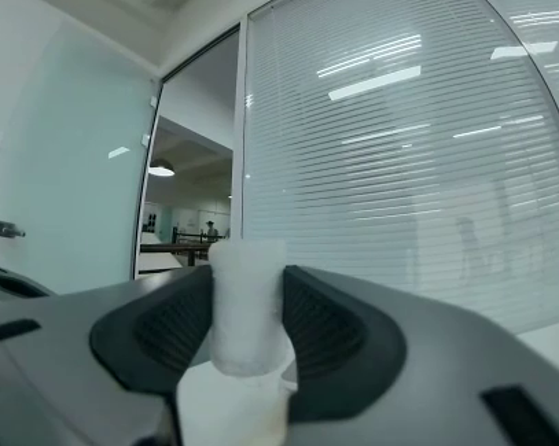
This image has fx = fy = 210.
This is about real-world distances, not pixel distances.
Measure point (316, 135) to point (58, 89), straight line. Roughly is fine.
60 in
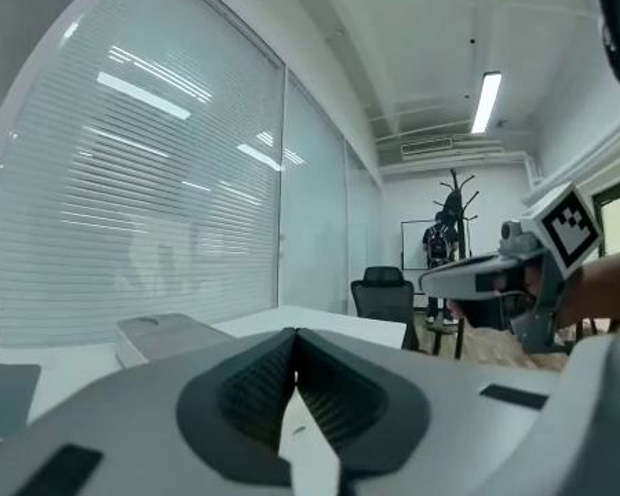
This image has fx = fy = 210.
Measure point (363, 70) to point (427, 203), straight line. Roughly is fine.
98 in
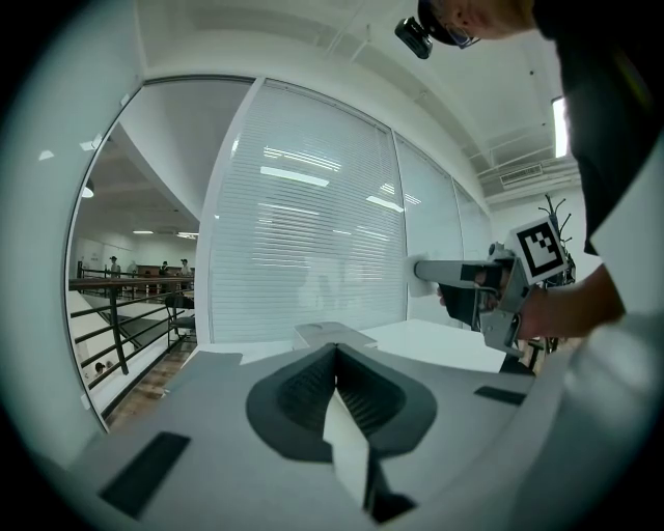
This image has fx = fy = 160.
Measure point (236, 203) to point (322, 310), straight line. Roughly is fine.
23 in
